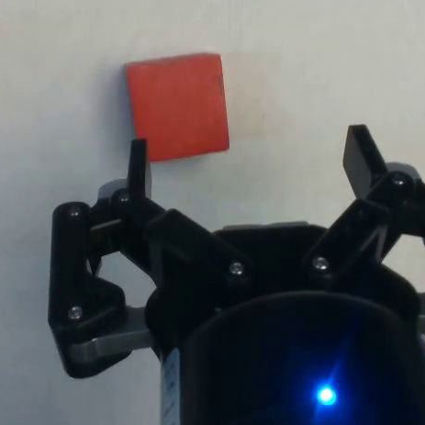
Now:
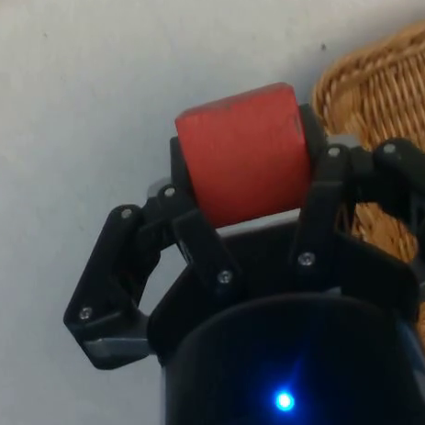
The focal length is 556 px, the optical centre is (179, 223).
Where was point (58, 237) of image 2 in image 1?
out of view
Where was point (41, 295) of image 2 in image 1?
out of view
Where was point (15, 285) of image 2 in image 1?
out of view
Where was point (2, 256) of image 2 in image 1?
out of view
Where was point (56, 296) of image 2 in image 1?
out of view
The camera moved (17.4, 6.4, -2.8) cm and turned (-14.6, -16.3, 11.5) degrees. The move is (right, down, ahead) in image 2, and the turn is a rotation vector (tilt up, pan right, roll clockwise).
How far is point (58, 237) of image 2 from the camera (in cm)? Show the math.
In image 1: out of view, so can't triangulate
Depth ≈ 47.6 cm
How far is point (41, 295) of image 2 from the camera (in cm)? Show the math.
In image 1: out of view, so can't triangulate
Depth ≈ 51.2 cm
